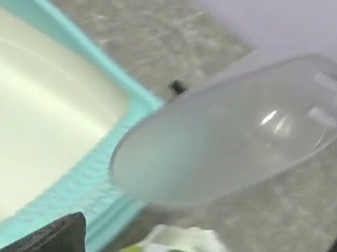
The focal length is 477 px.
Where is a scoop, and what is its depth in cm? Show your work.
Location: (233, 126)
Opposite edges: (259, 68), (300, 161)
Size in pixels = sqrt((300 - 259)^2 + (161 - 68)^2) = 102 px
Actual size: about 4.9 cm
Distance = focal length * actual size / size in pixels = 477 * 4.9 / 102 = 22.9 cm
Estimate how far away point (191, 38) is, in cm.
90.7
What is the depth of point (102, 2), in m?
0.883
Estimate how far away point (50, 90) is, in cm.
68.4
